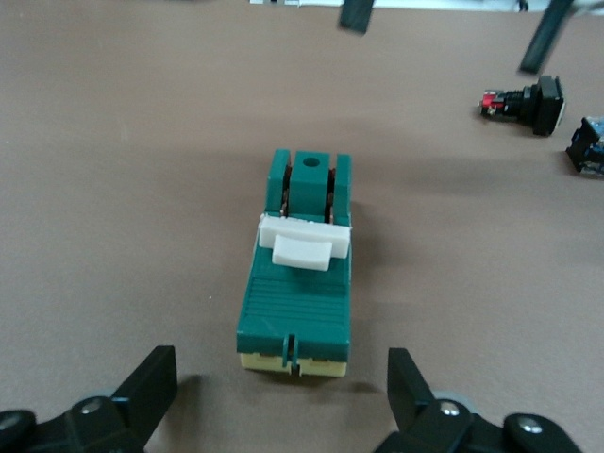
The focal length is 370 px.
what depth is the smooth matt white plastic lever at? About 15.6 cm from the camera.
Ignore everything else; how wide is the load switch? I'd say 4.4 cm.
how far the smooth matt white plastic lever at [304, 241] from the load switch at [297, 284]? Best guess: 1.9 cm.
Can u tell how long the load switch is I'd guess 11.1 cm.
